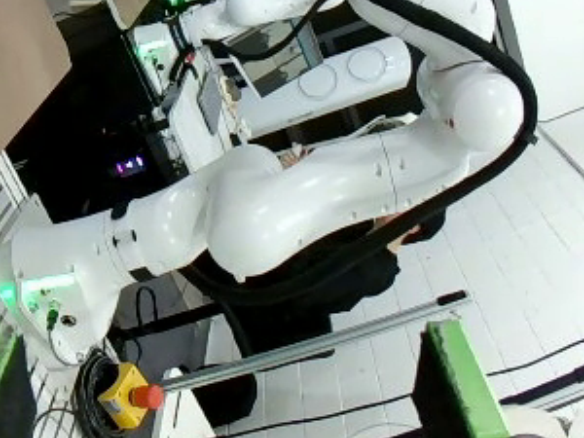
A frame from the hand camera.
> Would you say the spot at (10, 250) sits under 2 m away from the camera? True or false?
true
> Would you say the spot at (111, 230) sits under 0.73 m away from the camera? True or false?
false
> Would you say the spot at (150, 343) sits under 5 m away from the camera? True or false?
true
> Would you say the spot at (520, 324) sits under 6.2 m away from the camera? True or false?
true
> Would you say the spot at (579, 185) sits under 6 m away from the camera? True or false?
true
